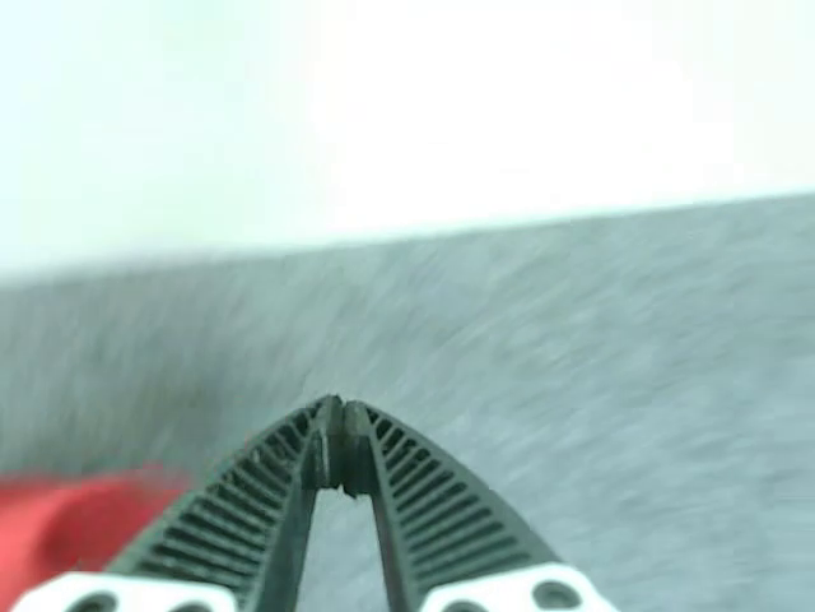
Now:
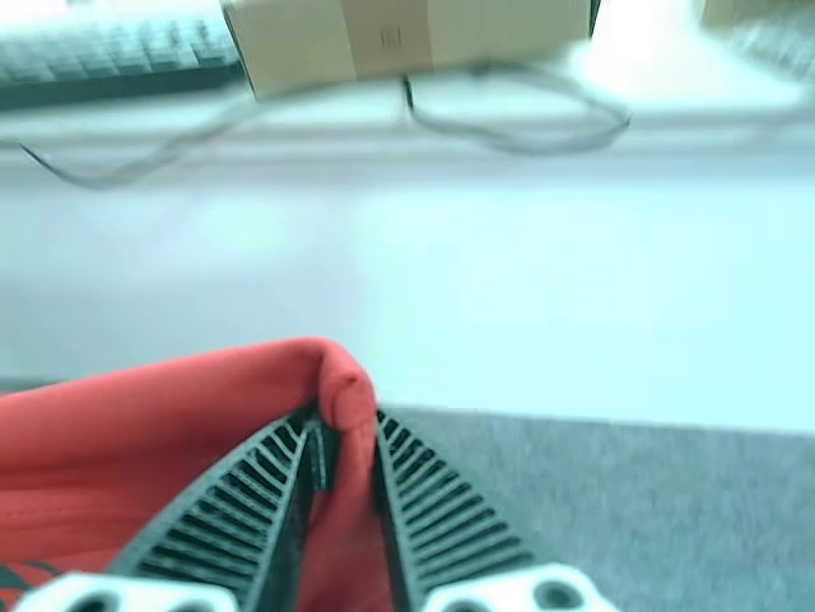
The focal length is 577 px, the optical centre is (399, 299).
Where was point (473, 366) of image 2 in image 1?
[325, 173]
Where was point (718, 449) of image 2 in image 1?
[650, 234]
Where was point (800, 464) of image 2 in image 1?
[754, 238]
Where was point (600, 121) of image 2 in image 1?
out of view
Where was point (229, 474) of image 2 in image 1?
on the gripper
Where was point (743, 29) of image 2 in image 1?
out of view
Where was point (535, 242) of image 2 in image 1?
out of view
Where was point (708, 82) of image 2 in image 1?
out of view
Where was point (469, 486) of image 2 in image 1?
on the gripper
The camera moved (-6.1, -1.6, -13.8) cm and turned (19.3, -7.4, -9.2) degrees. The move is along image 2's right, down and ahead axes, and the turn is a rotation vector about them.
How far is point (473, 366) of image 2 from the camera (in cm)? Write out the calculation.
Same point in image 1: (325, 173)
Lens distortion: small
Without the rotation = (325, 173) rotated by (-19.3, 7.4, 9.2) degrees = (406, 365)
Shift in x = 406 − 473 = -67 px
Pixels from centre = 406 − 399 = 7 px
Depth = (focal length × move right − pixels from centre × move ahead) / shift = (577 × (-6.1) − 7 × (-13.8)) / (-67) = (-3519.7 − (-96.6)) / (-67) = -3423.1 / (-67) = 51.1 cm
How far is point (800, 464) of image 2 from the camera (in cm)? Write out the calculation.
Same point in image 1: (754, 238)
Lens distortion: small
Without the rotation = (754, 238) rotated by (-19.3, 7.4, 9.2) degrees = (874, 512)
Shift in x = 874 − 800 = 74 px
Pixels from centre = 874 − 399 = 475 px
Depth = (focal length × move right − pixels from centre × move ahead) / shift = (577 × (-6.1) − 475 × (-13.8)) / 74 = (-3519.7 − (-6555)) / 74 = 3035.3 / 74 = 41.0 cm
